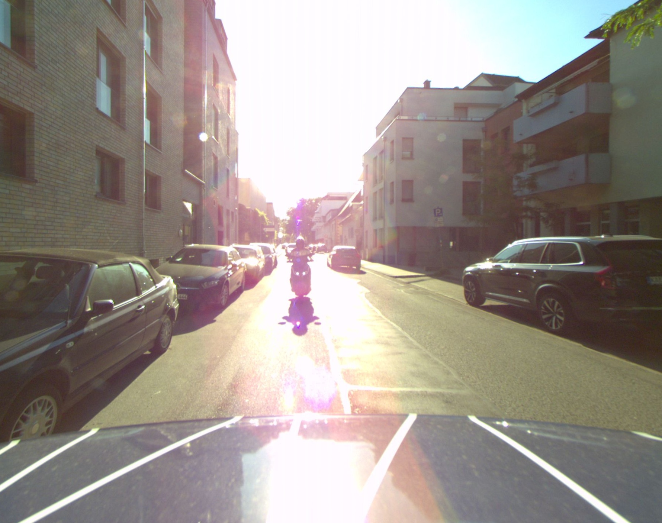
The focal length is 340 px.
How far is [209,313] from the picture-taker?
7408mm

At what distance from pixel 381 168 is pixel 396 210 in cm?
568

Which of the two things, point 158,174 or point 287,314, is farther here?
point 158,174

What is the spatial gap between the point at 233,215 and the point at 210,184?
7.26 meters

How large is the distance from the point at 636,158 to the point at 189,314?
16269 millimetres

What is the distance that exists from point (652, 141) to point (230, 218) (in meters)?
21.6

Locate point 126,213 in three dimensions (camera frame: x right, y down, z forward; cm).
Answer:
(-590, -137, 910)

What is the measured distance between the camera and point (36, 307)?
8.72 feet

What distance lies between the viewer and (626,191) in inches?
544

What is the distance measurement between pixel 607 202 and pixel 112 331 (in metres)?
17.6

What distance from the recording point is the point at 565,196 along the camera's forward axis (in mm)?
16530

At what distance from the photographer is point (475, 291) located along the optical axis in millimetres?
9280

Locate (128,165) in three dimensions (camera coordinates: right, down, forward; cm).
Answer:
(-594, -279, 922)

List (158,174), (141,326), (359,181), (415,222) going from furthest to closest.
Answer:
(359,181) → (415,222) → (158,174) → (141,326)

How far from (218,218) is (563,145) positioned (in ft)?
62.4

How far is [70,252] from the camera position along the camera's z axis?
22.4 ft

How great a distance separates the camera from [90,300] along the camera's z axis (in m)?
3.05

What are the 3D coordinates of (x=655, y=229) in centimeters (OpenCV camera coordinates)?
(1245, -129, 1442)

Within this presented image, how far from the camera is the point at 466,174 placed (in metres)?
24.0

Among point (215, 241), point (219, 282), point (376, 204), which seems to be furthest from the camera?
point (376, 204)

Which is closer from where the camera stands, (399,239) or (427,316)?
(427,316)

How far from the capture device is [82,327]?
283cm

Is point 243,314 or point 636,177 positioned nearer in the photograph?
point 243,314
